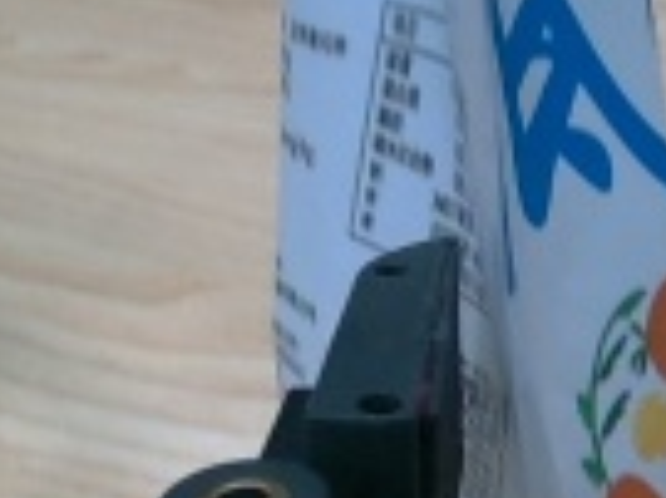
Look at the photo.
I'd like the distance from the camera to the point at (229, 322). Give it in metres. ~0.27 metres.
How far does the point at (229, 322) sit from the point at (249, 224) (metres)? ~0.04 metres.
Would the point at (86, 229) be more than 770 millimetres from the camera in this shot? No.
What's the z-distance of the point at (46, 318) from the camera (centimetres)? ~28 centimetres.
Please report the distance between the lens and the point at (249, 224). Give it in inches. ~12 inches.
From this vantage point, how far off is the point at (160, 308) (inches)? ~11 inches.
